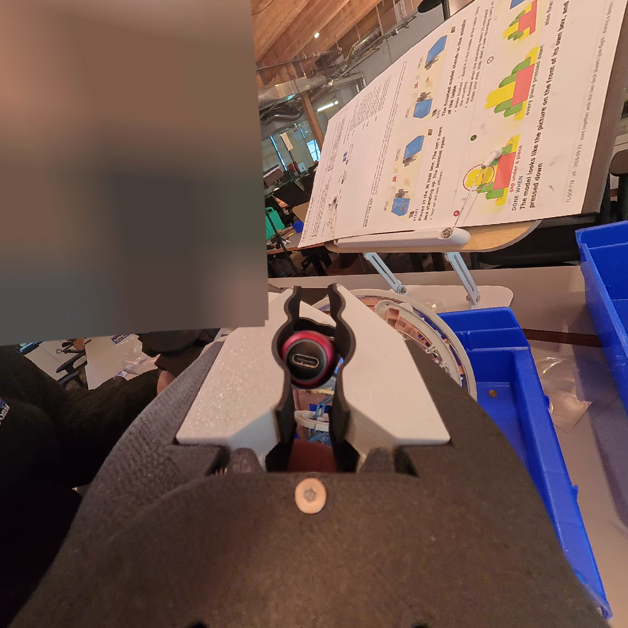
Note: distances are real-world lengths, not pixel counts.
**Please give distance of point (408, 203) from point (166, 397). Tell me briefly.**
35.7cm or so.

**How far would I have to move to get from point (57, 462) to point (197, 401) in a straight line? Tell me briefly.**
That's roughly 33.8cm.

**Depth reading at point (375, 449)? Tell me briefly.**
Roughly 6.0cm from the viewpoint.

**How far away does point (438, 92) sit from the point where this was shot? Tell me briefly.**
33.5cm.

**Looking at this photo, what's the depth of point (166, 397)? Tell me briefly.**
It's 7.3cm away.

**Which lies at a shorter distance from the camera: point (376, 90) or point (57, 462)? Tell me briefly.**
Point (57, 462) is the nearer one.

